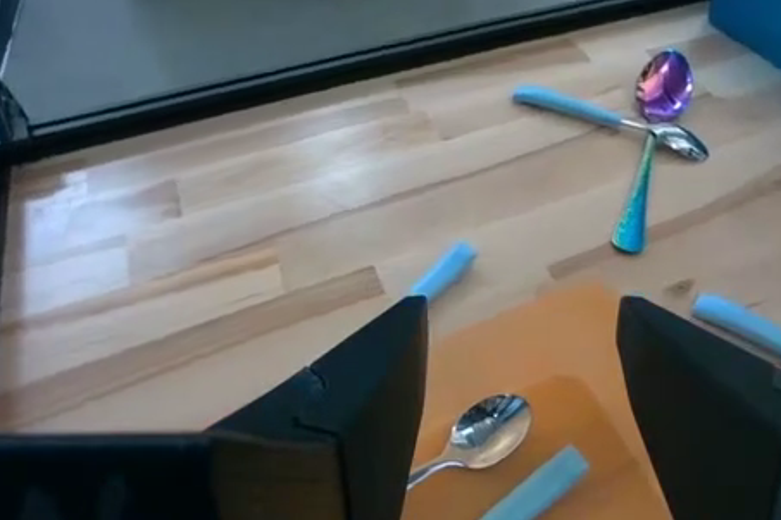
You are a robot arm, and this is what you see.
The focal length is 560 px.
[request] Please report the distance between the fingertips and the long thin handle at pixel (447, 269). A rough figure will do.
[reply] 22 centimeters
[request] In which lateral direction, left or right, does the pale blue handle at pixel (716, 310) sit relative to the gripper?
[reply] right
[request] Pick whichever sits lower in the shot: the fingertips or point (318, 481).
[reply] point (318, 481)
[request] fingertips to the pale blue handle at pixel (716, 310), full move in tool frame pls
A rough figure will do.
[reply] right 13 centimeters, down 10 centimeters, forward 18 centimeters
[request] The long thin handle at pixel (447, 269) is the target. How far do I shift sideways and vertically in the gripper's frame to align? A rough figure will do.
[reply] left 3 centimeters, down 8 centimeters
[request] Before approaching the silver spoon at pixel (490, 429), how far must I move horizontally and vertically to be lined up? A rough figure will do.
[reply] left 0 centimeters, down 13 centimeters
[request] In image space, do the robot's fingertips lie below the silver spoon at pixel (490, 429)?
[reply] no
